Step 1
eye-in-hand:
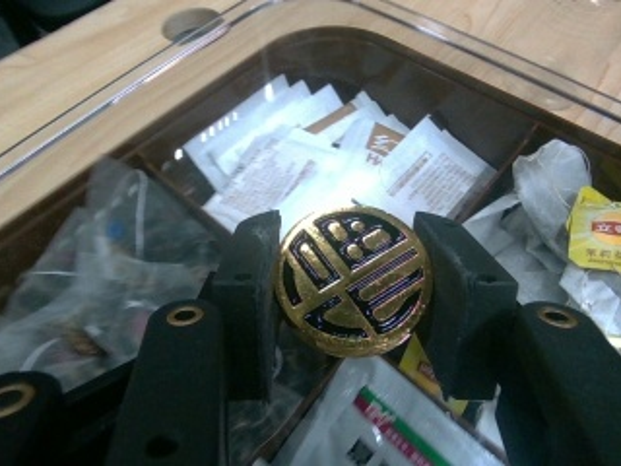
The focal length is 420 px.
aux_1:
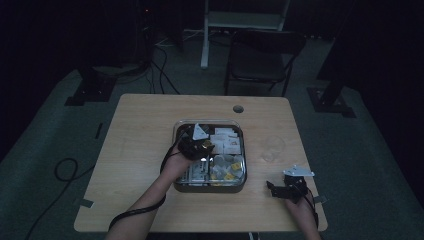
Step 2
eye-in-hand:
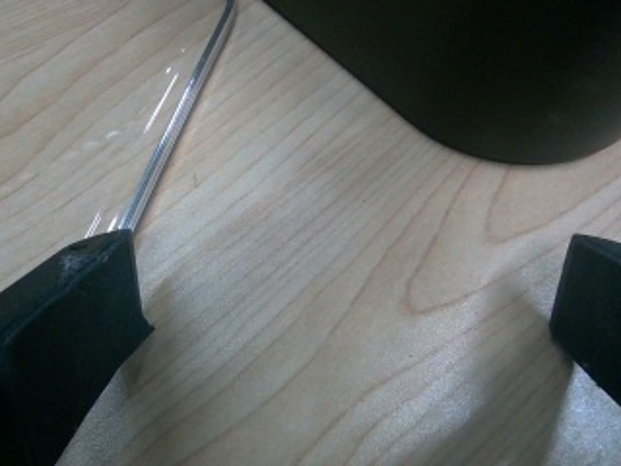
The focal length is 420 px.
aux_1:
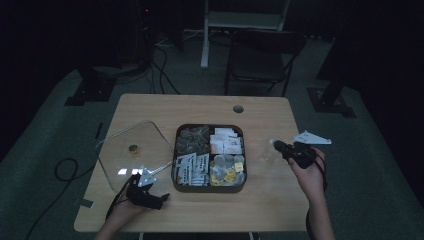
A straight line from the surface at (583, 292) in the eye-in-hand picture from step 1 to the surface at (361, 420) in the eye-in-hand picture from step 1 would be 9.3 centimeters long.
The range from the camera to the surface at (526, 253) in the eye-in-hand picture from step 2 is 10.3 centimeters.
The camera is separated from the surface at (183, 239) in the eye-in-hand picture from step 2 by 10.3 centimeters.
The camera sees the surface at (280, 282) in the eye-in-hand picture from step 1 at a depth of 9.1 centimeters.
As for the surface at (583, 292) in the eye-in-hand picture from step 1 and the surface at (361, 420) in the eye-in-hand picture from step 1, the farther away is the surface at (583, 292) in the eye-in-hand picture from step 1.
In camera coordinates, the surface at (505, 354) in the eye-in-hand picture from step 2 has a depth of 9.2 centimeters.
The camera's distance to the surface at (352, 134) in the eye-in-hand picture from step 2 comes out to 11.7 centimeters.
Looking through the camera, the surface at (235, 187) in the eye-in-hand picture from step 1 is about 20.1 centimeters away.
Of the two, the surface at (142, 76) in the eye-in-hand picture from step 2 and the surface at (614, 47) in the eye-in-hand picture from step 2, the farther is the surface at (142, 76) in the eye-in-hand picture from step 2.
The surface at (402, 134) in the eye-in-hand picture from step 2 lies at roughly 11.7 centimeters from the camera.
